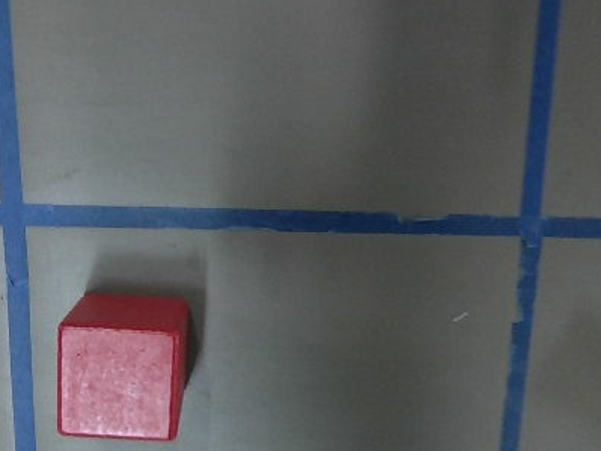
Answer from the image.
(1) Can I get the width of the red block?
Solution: about 2.0 inches
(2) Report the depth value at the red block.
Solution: about 11.0 inches
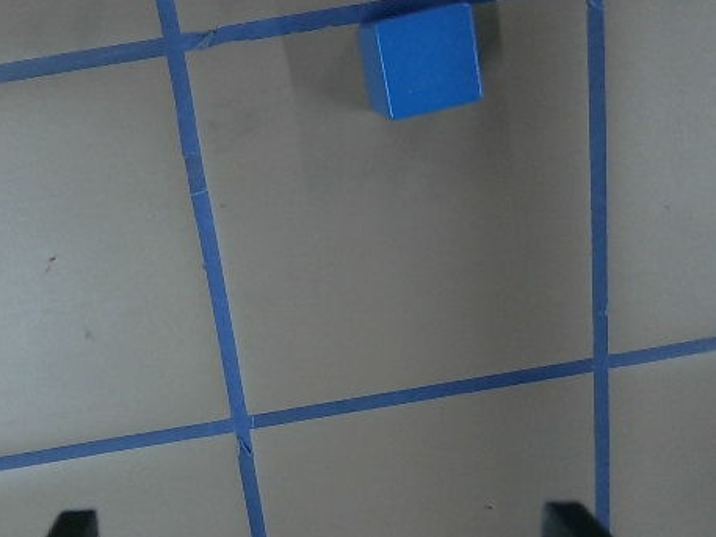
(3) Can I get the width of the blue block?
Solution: about 2.3 inches
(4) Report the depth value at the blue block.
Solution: about 14.4 inches
